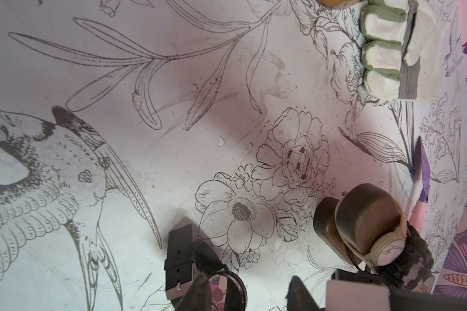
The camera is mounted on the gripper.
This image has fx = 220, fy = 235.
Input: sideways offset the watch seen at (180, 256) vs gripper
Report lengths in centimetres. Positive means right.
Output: -4.8
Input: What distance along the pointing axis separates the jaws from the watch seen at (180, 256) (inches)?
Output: 1.9
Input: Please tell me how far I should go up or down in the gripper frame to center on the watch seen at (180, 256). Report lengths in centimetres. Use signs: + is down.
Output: 3.5
